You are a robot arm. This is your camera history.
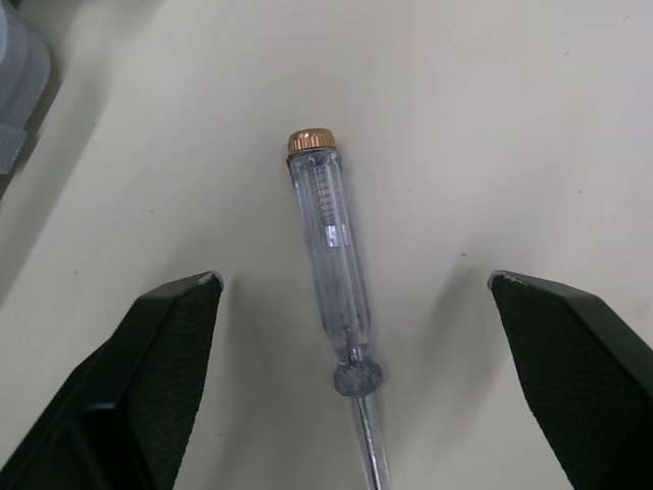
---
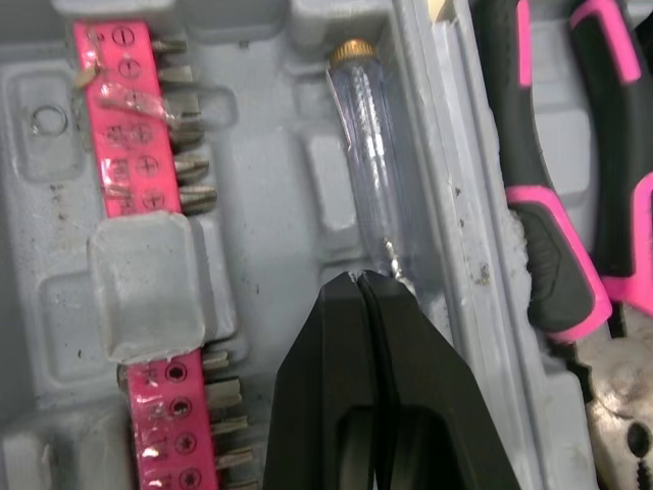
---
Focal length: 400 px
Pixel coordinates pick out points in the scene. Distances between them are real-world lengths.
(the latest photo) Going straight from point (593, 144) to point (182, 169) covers 11.8 cm.
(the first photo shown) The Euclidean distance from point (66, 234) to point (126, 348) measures 6.4 cm.
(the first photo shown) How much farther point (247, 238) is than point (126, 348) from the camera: 4.5 cm.
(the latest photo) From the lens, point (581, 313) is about 10.5 cm away.
